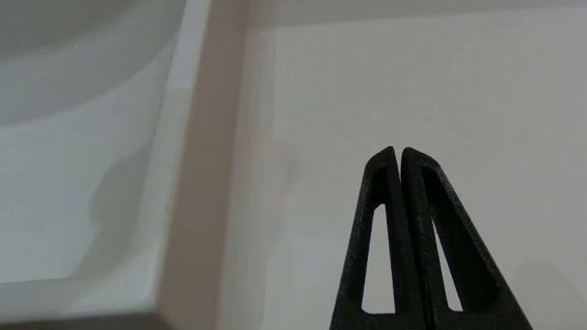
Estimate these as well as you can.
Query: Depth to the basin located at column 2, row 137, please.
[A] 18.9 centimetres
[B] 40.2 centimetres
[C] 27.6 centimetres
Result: [B]
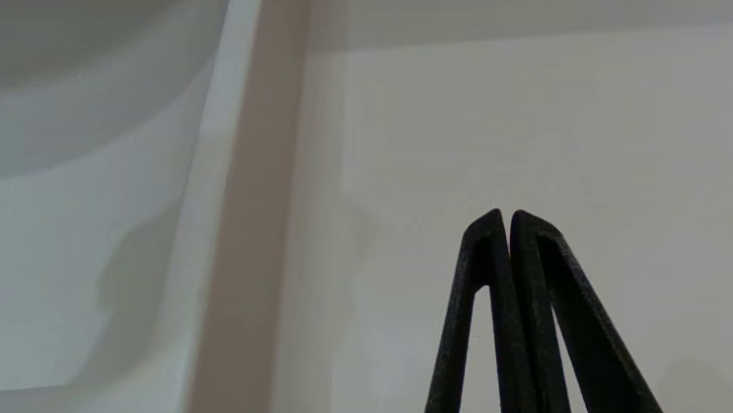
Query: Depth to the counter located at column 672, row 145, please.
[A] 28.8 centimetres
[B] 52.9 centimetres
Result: [A]
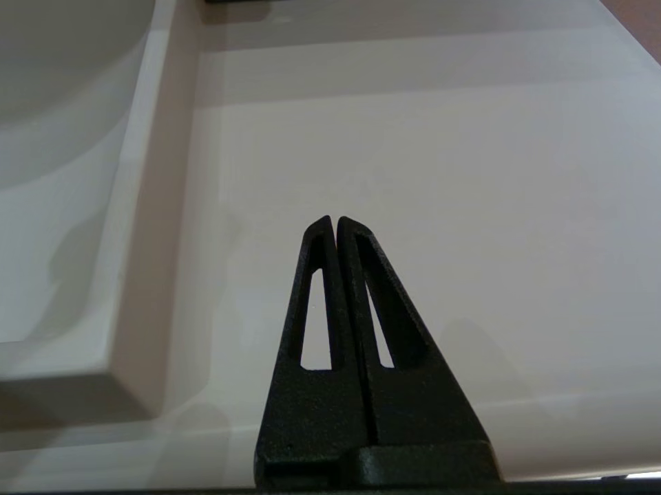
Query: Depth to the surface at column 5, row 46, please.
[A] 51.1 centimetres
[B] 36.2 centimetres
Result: [B]
